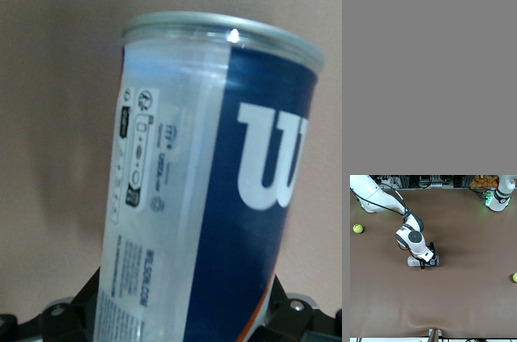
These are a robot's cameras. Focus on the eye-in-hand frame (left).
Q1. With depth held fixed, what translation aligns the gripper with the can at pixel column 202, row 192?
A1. 1.0 centimetres to the right, 6.3 centimetres up

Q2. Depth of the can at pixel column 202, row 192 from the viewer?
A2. 8.1 centimetres

